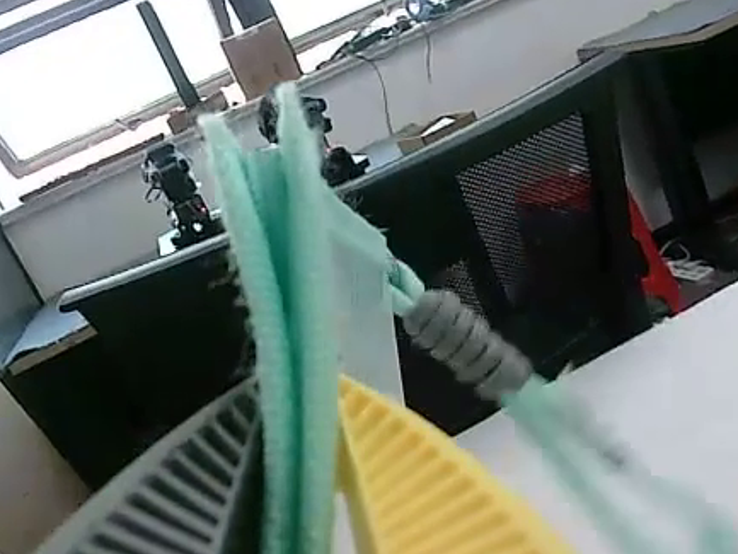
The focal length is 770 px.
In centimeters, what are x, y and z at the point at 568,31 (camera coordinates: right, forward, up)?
(54.4, 210.8, 67.0)

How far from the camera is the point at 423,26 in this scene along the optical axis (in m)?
2.037

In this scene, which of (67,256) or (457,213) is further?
(67,256)

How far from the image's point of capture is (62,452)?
1.572 meters

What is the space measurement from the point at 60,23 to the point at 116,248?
23.11 inches

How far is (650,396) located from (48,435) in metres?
1.366

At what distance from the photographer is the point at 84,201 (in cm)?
200.9

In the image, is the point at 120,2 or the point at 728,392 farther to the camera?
the point at 120,2

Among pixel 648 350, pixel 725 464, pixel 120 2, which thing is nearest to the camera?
pixel 725 464

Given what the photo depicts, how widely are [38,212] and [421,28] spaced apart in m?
1.118

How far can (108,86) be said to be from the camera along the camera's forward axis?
1992 mm

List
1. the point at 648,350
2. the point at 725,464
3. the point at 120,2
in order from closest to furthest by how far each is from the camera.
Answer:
the point at 725,464
the point at 648,350
the point at 120,2

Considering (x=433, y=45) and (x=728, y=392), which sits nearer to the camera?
(x=728, y=392)

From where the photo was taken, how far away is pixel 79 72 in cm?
197.2

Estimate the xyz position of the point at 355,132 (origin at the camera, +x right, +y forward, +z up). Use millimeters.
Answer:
(-37, 2065, 390)

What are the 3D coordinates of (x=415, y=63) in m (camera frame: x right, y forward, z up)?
(0.123, 2.061, 0.572)

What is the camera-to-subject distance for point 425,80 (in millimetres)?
2070

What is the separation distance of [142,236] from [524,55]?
114.3 cm

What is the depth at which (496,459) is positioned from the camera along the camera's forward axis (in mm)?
515

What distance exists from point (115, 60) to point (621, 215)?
164.7 centimetres

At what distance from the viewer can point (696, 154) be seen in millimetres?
2049

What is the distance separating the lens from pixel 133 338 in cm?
56.2

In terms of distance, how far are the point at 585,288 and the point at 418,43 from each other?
58.62 inches
